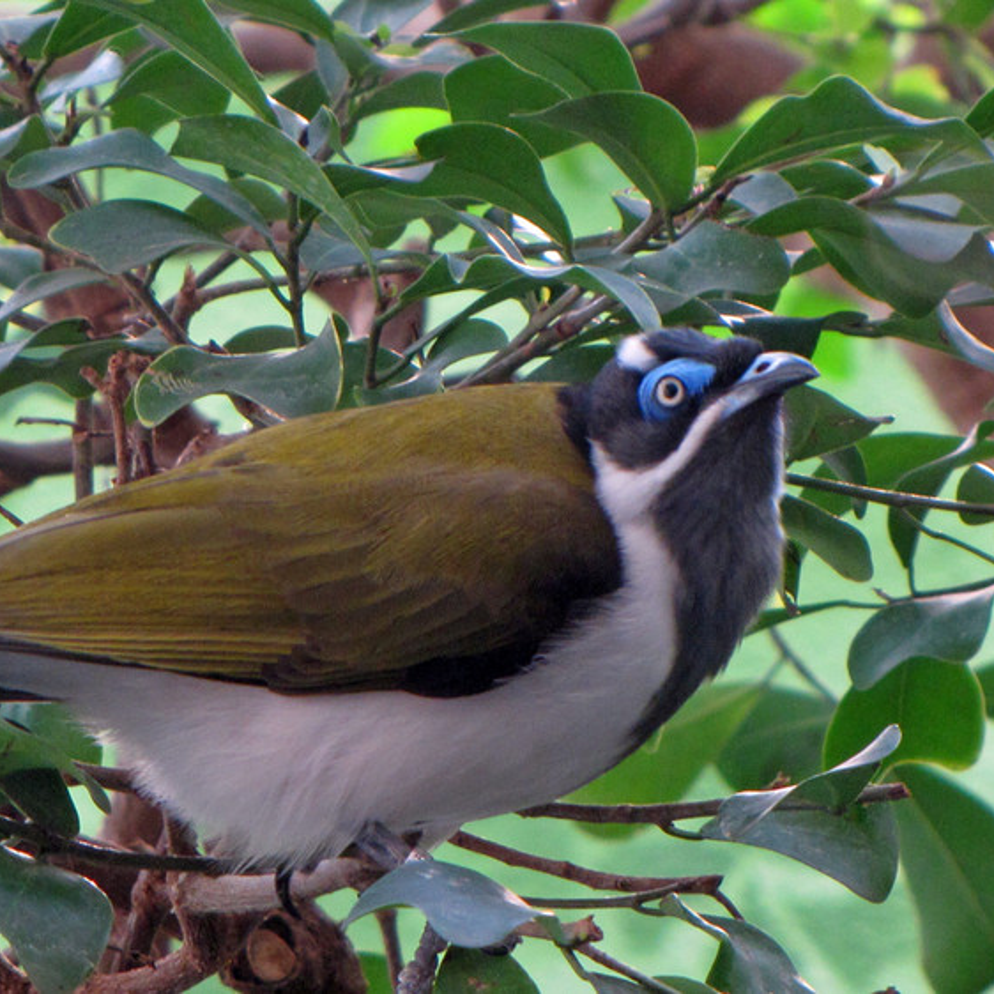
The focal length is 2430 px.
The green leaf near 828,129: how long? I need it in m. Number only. 0.056
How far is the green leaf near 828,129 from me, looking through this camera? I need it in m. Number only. 0.572
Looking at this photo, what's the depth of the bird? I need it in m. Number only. 0.631
